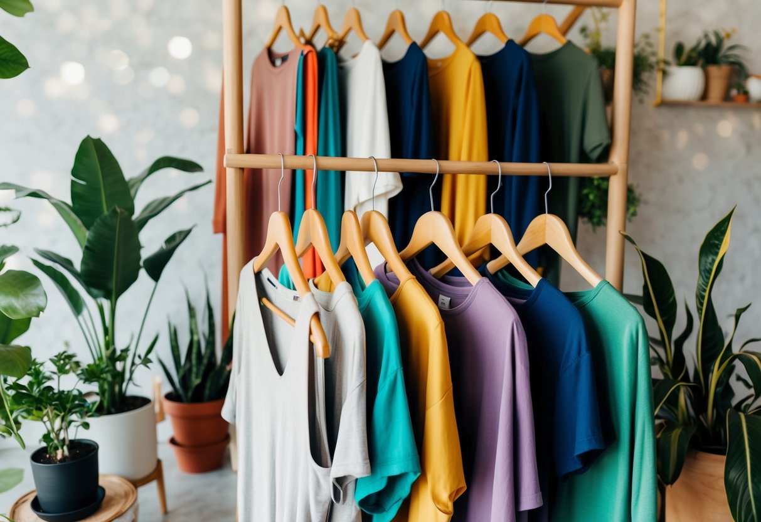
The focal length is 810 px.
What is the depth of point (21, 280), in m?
1.45
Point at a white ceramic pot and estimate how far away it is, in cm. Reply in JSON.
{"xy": [126, 442], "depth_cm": 178.6}
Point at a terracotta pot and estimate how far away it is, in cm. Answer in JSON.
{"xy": [196, 421], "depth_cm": 202.2}
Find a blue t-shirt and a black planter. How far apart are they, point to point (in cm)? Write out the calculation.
Blue t-shirt: at (513, 135), depth ~ 192.8 cm
Black planter: at (66, 480), depth ~ 158.2 cm
Offset in the image plane ~ 117.5 cm
Depth offset = 192.8 - 158.2 = 34.6 cm
Total distance = sqrt(offset in the image plane**2 + depth offset**2) = sqrt(117.5**2 + 34.6**2) = 122.5 cm
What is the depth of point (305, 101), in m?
1.89
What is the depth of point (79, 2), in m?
2.16
